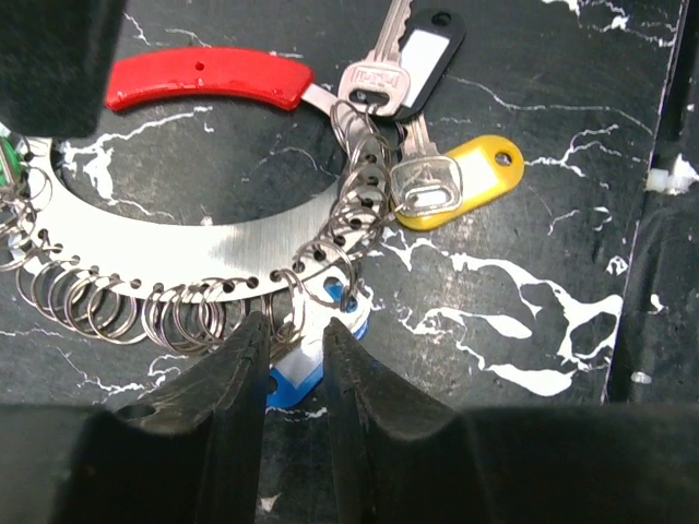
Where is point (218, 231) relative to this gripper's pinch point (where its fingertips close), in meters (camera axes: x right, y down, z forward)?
(-0.028, -0.030, 0.014)

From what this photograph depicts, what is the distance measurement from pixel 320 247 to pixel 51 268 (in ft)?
0.322

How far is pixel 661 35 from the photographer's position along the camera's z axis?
0.183m

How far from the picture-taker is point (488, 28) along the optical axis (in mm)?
180

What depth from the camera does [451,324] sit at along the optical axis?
0.164 m

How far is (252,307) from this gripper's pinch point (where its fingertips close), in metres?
0.020

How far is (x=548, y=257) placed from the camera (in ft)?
0.554

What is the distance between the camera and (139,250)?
159 mm

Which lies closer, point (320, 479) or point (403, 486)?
point (403, 486)

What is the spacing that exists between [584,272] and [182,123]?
152 millimetres

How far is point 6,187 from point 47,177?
0.014m

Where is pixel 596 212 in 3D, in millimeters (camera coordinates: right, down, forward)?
(85, -17, 172)

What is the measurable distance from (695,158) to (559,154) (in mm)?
48

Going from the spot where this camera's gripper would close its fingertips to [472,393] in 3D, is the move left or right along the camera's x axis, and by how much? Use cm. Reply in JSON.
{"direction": "right", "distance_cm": 5.8}

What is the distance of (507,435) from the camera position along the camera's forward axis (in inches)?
1.30

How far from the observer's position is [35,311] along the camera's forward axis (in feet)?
0.518

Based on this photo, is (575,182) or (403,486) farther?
(575,182)

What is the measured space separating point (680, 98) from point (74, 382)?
239mm

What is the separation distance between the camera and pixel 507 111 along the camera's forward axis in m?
0.176

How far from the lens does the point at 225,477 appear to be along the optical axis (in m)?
0.065

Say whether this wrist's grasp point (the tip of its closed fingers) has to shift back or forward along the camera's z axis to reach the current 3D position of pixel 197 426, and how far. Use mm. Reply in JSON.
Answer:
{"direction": "back", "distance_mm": 97}

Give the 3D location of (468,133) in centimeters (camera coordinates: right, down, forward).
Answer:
(4.2, -4.6, 17.4)

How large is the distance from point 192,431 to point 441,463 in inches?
1.00

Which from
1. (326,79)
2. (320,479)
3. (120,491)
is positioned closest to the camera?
(120,491)

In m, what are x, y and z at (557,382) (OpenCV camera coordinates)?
(0.068, 0.040, 0.163)

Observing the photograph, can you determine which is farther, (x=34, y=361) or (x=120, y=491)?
(x=34, y=361)

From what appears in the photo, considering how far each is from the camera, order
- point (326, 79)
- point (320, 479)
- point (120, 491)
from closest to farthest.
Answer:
point (120, 491), point (320, 479), point (326, 79)
